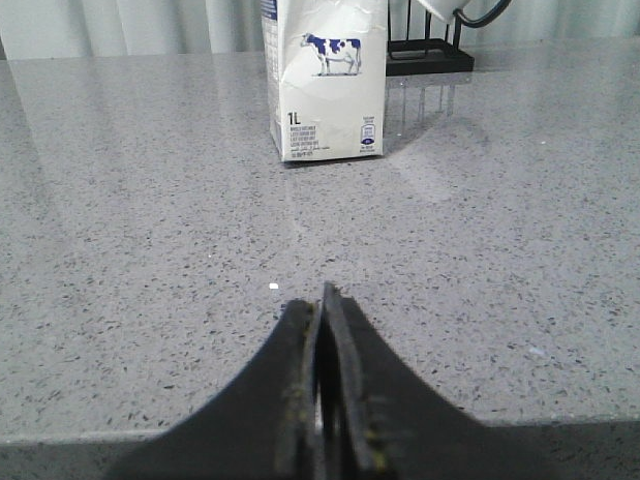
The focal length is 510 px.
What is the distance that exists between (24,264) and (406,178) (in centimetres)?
22.8

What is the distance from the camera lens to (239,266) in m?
0.255

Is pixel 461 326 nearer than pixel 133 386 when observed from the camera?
No

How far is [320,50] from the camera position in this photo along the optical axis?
317 millimetres

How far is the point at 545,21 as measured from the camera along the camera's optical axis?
2.382ft

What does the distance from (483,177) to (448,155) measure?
0.042 m

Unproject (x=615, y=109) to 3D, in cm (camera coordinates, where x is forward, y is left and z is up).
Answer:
(44.2, -25.8, 11.4)

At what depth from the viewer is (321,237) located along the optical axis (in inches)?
10.83

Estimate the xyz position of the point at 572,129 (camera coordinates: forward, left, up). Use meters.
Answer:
(0.401, -0.200, 0.087)

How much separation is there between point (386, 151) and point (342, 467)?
318mm

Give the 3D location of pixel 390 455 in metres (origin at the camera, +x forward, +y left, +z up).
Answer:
(0.063, -0.008, -0.026)

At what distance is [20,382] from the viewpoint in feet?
0.637

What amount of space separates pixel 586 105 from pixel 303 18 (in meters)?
0.289

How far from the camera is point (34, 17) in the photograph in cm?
69.3

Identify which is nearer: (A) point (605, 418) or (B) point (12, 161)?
(A) point (605, 418)

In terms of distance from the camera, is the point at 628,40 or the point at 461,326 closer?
the point at 461,326

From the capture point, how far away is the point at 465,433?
67 millimetres

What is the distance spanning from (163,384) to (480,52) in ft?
2.045

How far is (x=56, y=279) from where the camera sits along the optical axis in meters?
0.250

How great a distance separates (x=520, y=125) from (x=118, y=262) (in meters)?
0.326

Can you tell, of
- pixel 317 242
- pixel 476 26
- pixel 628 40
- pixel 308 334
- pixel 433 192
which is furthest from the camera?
pixel 628 40

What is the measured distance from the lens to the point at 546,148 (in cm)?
37.1

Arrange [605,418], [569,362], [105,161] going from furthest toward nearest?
1. [105,161]
2. [569,362]
3. [605,418]
